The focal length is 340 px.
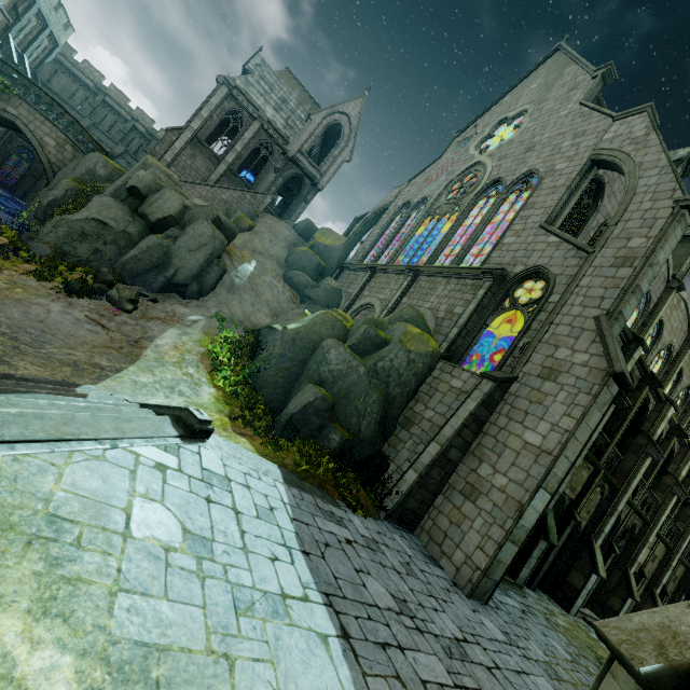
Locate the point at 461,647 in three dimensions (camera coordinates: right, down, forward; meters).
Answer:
(2.23, 5.75, 6.56)

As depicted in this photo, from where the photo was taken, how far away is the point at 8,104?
21500 millimetres

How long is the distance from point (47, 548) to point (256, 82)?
3709 cm

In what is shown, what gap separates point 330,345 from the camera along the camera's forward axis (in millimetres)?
13297

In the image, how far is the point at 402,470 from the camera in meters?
12.3

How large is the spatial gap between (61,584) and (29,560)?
35 centimetres

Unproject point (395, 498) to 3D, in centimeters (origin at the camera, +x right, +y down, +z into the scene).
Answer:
(162, 495, 1112)

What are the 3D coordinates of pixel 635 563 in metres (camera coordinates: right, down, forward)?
(17.23, 12.94, 20.45)

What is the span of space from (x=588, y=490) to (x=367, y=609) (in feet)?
52.6

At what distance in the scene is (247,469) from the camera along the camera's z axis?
753 cm

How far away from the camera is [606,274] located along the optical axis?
11.9m

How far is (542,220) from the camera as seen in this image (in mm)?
15820

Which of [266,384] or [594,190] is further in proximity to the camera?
[594,190]

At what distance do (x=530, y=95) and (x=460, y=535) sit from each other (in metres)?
27.8

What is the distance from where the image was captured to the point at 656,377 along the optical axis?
667 inches

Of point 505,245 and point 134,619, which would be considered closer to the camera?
point 134,619

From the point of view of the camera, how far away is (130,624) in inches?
118

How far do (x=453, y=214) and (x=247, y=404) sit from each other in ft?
58.6

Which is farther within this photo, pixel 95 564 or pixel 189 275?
pixel 189 275

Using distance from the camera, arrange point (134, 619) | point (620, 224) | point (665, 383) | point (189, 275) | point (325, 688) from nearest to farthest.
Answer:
point (134, 619)
point (325, 688)
point (620, 224)
point (189, 275)
point (665, 383)

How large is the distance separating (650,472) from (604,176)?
16663 millimetres

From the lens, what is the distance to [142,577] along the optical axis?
3.49 m

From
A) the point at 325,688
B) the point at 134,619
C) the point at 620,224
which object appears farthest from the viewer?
the point at 620,224
